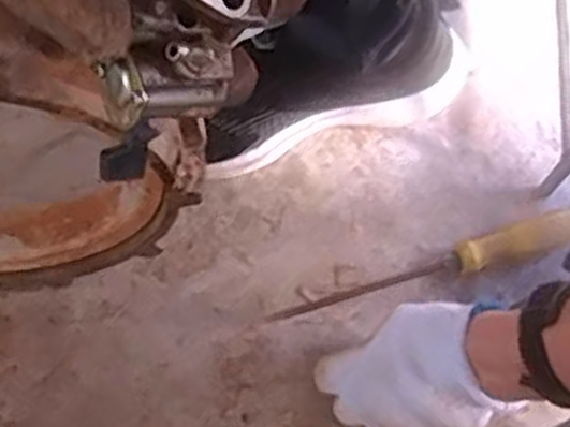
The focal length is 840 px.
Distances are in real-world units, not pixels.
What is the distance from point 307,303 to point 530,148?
0.247 m

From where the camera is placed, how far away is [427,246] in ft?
2.305

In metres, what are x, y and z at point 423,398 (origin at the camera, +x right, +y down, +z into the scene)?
(0.089, 0.120, 0.549)

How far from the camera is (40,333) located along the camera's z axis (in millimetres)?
651

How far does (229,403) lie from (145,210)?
0.560 feet

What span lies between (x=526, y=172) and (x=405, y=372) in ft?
0.864

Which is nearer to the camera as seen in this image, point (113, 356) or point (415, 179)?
point (113, 356)

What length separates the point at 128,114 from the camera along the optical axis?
25.5 centimetres

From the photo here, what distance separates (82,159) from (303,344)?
0.781ft

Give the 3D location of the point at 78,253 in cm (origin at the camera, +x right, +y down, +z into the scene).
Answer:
(-15.6, 3.1, 62.5)

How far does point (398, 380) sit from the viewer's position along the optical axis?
55.9 cm

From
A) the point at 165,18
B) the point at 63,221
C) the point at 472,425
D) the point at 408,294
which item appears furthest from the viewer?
the point at 408,294

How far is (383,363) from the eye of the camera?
57.0 centimetres

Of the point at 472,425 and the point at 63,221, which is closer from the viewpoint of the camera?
the point at 472,425

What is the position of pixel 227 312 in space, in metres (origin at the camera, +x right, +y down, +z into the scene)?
(-0.047, 0.080, 0.668)

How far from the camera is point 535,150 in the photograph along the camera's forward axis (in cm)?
75.2

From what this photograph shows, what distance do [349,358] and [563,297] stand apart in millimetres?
172

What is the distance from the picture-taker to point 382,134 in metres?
0.741

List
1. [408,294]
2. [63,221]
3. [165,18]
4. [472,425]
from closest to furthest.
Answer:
[165,18]
[472,425]
[63,221]
[408,294]

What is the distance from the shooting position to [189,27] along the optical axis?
0.811ft

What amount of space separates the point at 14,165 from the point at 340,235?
0.923 feet

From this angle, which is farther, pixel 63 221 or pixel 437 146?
pixel 437 146

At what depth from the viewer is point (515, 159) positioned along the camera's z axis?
746 millimetres
